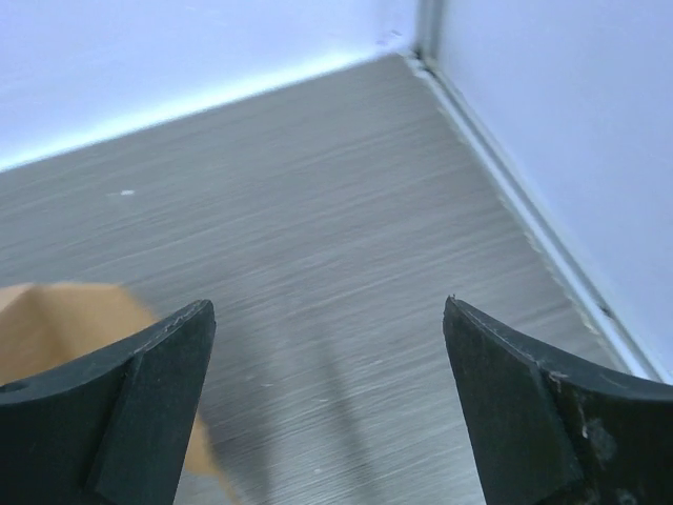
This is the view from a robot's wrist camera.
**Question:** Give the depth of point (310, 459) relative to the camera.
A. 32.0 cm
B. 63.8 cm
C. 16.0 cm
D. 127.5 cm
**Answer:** A

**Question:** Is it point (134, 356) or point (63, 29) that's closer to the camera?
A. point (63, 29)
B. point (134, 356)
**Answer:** B

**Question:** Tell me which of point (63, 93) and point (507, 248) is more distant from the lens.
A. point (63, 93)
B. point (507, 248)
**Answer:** A

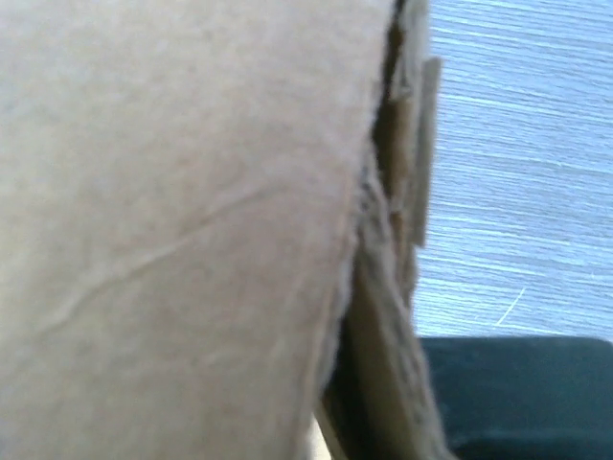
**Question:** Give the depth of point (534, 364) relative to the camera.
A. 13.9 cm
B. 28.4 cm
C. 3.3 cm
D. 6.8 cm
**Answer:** C

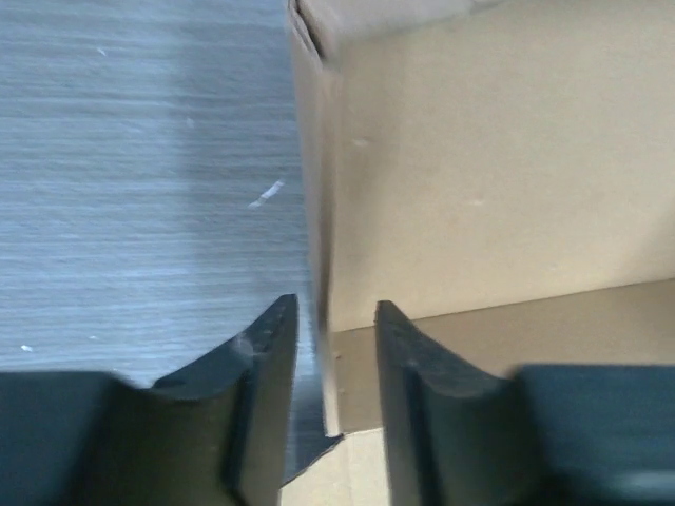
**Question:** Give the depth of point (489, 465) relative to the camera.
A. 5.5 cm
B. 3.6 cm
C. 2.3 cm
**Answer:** A

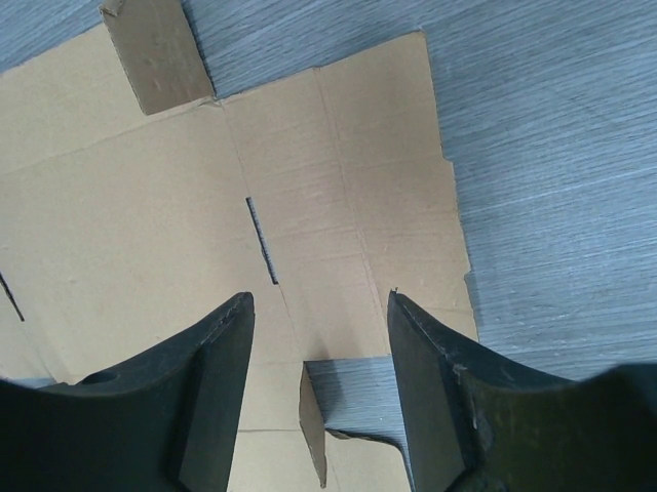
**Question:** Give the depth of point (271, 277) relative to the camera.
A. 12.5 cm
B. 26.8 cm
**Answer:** B

